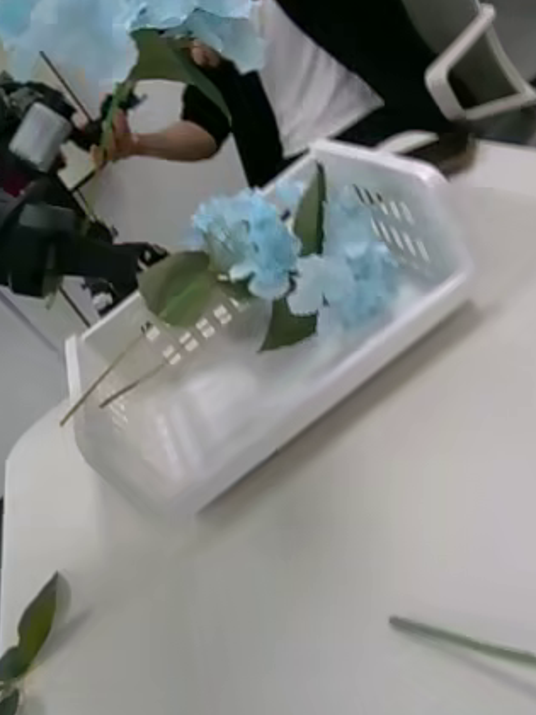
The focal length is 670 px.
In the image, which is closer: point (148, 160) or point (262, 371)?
point (262, 371)

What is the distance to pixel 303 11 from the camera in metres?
1.138

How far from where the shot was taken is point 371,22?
1.159 meters

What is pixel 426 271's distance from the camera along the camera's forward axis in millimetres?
635

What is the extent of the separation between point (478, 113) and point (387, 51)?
0.833ft

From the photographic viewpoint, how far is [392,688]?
0.377 metres

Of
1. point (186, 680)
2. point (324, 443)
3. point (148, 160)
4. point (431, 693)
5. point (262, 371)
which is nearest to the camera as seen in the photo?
point (431, 693)

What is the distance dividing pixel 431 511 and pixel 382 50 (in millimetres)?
986

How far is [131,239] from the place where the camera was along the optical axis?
2.393 metres

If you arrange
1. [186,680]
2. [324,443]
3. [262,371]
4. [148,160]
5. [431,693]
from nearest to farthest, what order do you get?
[431,693] → [186,680] → [324,443] → [262,371] → [148,160]

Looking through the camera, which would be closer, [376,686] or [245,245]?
[376,686]

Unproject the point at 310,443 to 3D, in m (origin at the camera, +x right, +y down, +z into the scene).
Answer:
(0.036, 0.073, 0.573)

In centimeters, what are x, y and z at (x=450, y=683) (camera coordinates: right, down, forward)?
(9.7, 17.5, 36.2)

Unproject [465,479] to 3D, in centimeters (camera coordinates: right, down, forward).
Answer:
(13.2, 8.2, 45.4)

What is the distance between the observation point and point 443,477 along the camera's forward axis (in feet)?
1.528

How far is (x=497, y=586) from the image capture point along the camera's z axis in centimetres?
38.7

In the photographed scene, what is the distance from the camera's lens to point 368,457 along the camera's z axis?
52.1 centimetres

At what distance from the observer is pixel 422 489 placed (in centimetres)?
46.9

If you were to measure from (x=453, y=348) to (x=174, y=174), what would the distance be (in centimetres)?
196.5

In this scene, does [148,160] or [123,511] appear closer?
[123,511]

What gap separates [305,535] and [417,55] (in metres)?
1.034

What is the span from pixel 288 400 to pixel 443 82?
853 millimetres

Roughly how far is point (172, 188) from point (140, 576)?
6.498 feet
